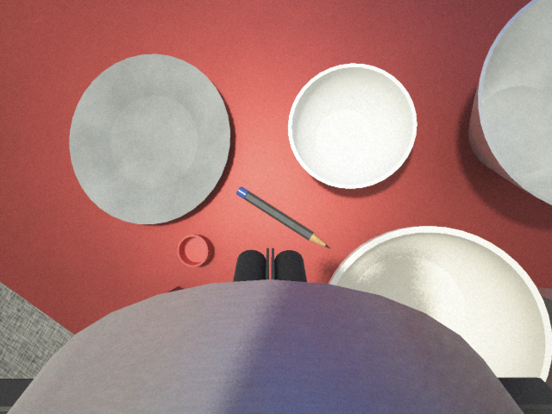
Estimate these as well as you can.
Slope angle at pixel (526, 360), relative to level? 81 deg
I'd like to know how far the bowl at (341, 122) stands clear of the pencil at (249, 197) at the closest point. 1.9 inches
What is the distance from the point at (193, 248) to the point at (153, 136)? 4.9 inches
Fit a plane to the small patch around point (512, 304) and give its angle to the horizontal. 69 deg
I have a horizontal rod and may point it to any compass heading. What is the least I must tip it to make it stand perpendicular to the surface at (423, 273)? 90 deg
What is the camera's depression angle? 83 deg
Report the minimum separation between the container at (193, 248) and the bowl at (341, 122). 4.7 inches
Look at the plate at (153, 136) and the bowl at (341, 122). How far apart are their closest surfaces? 2.5 inches
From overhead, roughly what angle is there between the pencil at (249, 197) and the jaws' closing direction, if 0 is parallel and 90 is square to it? 32 deg
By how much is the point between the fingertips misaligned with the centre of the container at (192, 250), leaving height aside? 4.0 inches
